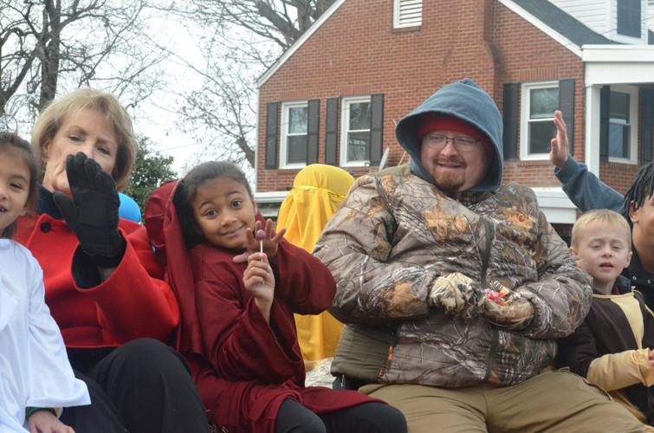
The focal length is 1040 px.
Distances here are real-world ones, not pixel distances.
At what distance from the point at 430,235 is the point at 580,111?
18.3 m

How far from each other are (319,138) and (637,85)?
24.6ft

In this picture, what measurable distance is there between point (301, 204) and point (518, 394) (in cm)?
382

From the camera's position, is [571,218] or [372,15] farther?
[372,15]

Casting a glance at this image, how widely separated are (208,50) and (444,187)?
2617 centimetres

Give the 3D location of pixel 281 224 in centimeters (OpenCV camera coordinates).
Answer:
(-33, 6, 765)

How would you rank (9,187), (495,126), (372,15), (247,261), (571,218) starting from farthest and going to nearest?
(372,15)
(571,218)
(495,126)
(247,261)
(9,187)

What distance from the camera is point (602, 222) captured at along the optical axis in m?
4.41

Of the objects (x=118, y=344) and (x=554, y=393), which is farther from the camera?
(x=554, y=393)

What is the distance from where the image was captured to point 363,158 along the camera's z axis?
24531 mm

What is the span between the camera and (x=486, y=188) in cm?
422

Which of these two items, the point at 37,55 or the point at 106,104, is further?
the point at 37,55

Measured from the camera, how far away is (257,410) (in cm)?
328

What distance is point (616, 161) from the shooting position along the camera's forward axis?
22156 millimetres

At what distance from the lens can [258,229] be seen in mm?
3439

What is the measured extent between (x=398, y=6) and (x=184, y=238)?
21334 mm

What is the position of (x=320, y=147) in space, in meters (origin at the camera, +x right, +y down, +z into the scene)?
(-0.17, -1.67, 25.25)

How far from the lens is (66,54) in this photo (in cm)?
2166

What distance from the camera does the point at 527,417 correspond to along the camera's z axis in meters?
3.86

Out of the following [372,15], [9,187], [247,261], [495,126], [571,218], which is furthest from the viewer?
[372,15]

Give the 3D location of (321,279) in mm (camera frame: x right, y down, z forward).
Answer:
(-18, 220, 3637)

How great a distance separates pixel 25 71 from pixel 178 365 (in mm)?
19521

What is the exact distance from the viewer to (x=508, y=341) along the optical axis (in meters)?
3.87
